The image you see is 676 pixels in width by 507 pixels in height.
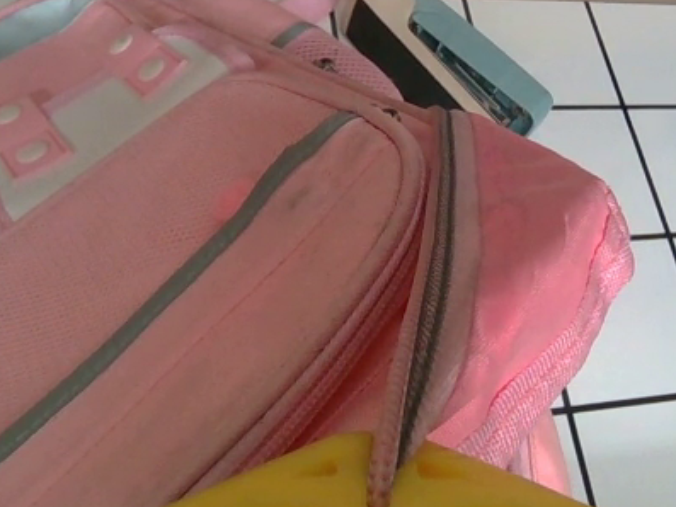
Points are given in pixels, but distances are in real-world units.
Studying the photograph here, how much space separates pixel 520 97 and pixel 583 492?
0.229 meters

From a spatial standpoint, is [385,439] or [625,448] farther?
[625,448]

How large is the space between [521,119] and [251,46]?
0.593ft

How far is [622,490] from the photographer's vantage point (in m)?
0.356

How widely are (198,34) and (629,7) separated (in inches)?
14.04

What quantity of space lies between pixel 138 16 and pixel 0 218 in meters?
0.121

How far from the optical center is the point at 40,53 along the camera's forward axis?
1.022 feet

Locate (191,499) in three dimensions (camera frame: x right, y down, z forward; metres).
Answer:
(-0.016, 0.026, 0.074)

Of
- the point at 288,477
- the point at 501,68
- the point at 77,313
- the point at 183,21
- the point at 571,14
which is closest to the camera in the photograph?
the point at 288,477

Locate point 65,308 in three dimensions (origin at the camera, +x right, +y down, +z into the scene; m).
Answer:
(-0.077, 0.016, 0.196)

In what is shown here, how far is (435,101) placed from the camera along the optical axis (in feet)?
1.344

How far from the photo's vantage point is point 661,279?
1.347ft

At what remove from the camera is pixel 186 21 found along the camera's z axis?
0.330m

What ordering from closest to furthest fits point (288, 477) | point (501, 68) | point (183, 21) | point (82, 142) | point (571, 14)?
point (288, 477), point (82, 142), point (183, 21), point (501, 68), point (571, 14)

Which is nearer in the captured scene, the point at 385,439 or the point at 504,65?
the point at 385,439

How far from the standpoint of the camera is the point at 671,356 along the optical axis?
1.282ft

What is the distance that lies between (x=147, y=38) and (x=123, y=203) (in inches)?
5.12

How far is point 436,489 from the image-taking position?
0.075 meters

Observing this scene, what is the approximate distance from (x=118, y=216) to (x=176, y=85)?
0.104 meters

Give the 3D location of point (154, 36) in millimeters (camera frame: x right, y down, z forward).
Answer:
(-85, -101, 311)

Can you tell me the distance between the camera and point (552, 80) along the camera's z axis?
0.462 metres

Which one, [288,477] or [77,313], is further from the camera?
[77,313]

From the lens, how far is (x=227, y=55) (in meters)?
0.309
